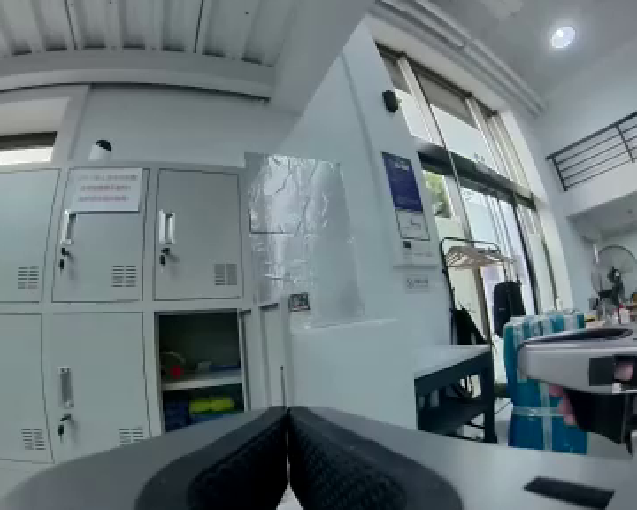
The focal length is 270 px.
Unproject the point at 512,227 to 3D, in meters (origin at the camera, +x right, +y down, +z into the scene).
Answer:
(3.051, -0.471, 3.830)

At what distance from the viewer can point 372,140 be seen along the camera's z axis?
2.013m

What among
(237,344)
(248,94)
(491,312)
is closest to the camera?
(237,344)

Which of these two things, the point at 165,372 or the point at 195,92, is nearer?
the point at 165,372

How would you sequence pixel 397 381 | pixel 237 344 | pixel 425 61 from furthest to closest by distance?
pixel 425 61
pixel 237 344
pixel 397 381

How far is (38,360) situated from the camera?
1.421 ft

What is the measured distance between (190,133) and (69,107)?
688 millimetres

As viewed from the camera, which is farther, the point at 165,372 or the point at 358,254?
the point at 358,254

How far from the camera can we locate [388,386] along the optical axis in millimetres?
840

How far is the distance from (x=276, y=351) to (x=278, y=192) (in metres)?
0.616

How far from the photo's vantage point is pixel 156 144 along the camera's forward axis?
1.171 metres

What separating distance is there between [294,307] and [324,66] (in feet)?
4.588

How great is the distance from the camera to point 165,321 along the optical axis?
943 millimetres

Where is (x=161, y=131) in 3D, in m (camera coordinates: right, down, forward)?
(-0.800, -0.668, 1.205)

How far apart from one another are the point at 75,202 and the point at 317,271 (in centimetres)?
82.1

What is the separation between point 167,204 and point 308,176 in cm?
56.8

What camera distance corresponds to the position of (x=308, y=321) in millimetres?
894

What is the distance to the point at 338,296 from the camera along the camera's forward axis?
3.218 feet

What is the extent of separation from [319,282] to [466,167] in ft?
10.985

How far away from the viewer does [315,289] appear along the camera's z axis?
94.2 cm

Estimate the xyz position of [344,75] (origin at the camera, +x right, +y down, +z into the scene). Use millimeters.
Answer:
(255, -1573, 2146)

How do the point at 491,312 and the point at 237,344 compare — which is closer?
the point at 237,344

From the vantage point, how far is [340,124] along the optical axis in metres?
1.893
